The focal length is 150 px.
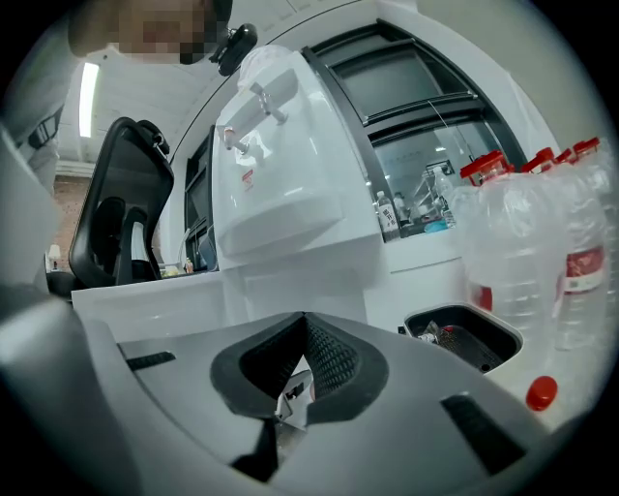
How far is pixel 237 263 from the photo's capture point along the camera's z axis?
0.232 meters

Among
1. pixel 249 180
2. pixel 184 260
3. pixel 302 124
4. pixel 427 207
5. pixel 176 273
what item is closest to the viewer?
pixel 302 124

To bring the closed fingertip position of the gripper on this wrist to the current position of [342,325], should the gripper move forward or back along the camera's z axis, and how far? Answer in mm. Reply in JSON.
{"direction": "back", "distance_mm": 23}

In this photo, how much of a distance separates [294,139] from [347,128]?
777 millimetres

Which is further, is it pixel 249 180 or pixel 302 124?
pixel 249 180

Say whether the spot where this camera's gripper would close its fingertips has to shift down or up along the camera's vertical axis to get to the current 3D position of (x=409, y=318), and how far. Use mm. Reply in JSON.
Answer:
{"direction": "down", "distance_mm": 127}

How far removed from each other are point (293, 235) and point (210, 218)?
1771 mm

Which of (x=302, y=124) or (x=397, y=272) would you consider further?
(x=397, y=272)

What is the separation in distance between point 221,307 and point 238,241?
0.157 meters

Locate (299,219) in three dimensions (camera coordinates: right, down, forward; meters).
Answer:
(-0.009, -0.026, 0.150)

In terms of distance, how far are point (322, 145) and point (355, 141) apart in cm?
75.3

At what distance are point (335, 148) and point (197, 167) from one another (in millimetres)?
3139

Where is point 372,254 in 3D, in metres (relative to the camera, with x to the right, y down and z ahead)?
(0.082, 0.013, 0.174)

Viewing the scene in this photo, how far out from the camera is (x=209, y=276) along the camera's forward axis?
248mm

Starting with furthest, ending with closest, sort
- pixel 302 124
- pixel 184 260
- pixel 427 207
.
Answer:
pixel 184 260 > pixel 427 207 > pixel 302 124

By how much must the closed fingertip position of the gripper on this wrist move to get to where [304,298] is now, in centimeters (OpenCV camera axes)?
(0.1, 3.5, 12.1)

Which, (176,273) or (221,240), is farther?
(176,273)

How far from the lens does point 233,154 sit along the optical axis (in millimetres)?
285

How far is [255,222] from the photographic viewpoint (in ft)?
0.533

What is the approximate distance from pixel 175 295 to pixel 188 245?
2364 mm

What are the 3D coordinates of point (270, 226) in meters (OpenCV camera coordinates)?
(-0.043, -0.021, 0.163)

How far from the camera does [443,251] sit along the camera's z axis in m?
0.351

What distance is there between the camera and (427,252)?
38.2cm

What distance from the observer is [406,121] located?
0.584 meters

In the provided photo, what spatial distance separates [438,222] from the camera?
503 millimetres

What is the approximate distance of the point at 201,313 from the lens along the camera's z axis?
22.0 cm

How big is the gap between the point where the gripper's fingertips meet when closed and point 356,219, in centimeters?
9.9
